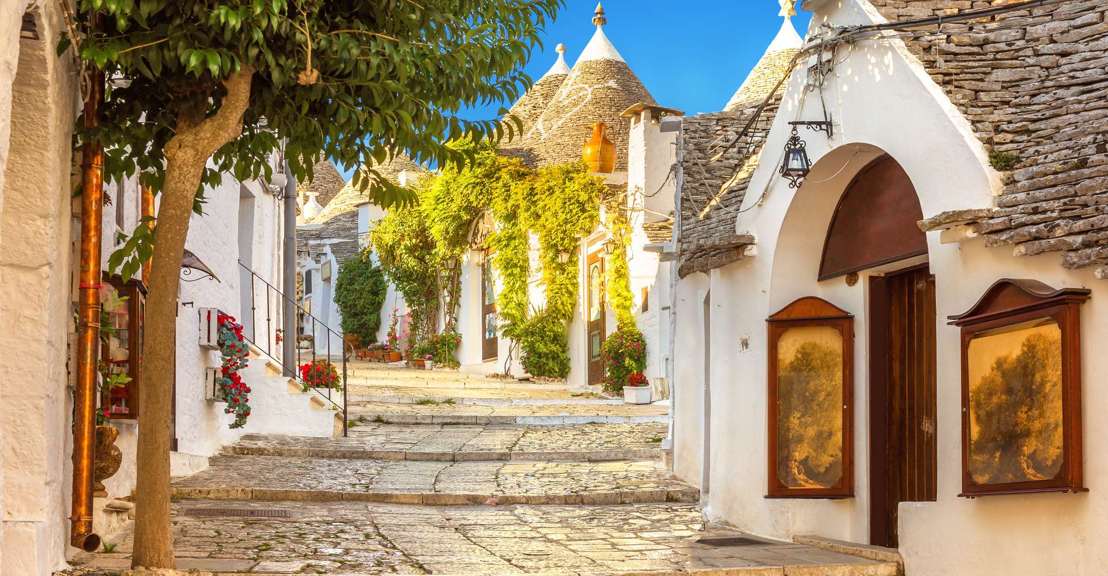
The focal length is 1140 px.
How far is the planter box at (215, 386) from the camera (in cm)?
1193.0
